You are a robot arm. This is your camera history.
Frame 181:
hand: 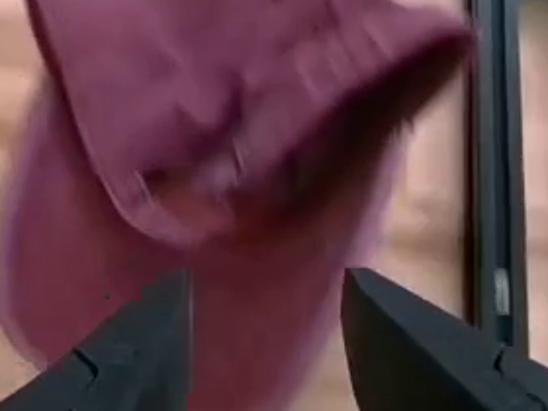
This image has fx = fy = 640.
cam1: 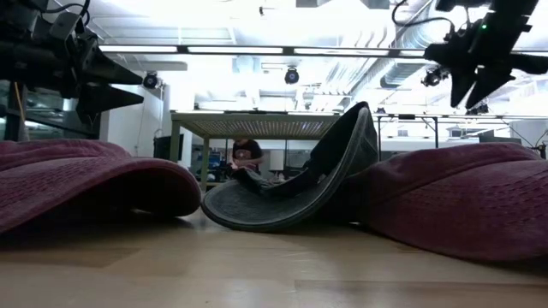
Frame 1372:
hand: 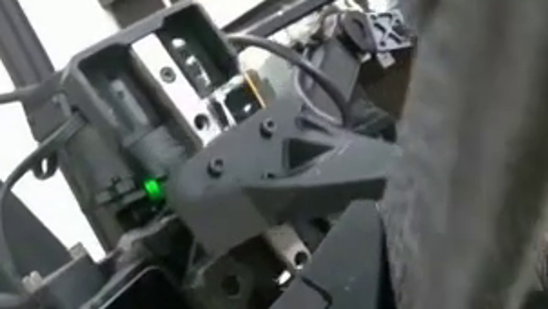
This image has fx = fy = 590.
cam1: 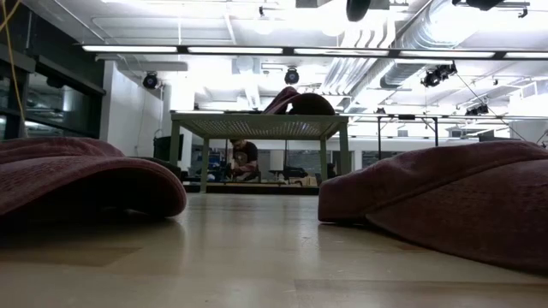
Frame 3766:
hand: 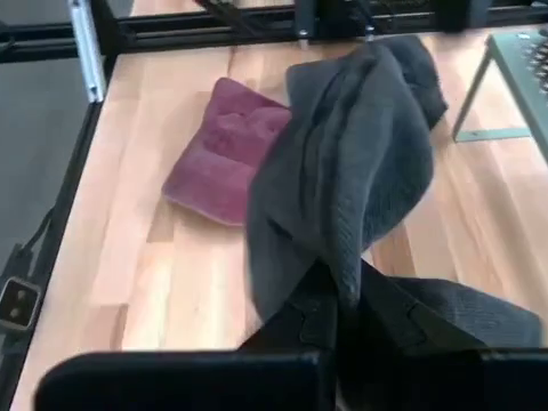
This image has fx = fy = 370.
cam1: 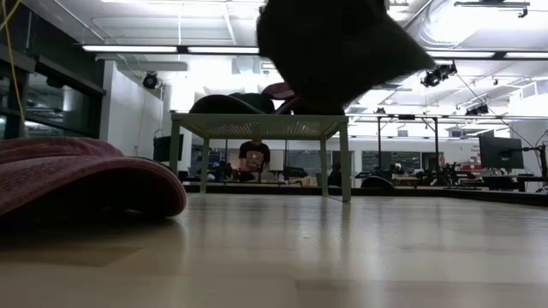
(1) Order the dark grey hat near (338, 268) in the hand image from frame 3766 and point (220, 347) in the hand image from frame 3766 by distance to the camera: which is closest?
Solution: the dark grey hat near (338, 268) in the hand image from frame 3766
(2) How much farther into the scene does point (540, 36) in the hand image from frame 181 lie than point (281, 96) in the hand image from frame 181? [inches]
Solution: approximately 2.9 inches
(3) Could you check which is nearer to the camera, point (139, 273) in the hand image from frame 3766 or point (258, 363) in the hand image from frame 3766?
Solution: point (258, 363) in the hand image from frame 3766
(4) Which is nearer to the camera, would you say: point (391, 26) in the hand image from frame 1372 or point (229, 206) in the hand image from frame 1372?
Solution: point (229, 206) in the hand image from frame 1372
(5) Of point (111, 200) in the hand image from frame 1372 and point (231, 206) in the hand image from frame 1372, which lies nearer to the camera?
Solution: point (231, 206) in the hand image from frame 1372
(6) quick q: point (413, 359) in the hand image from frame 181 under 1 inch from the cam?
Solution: no
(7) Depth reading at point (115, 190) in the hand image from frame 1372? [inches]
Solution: approximately 8.8 inches
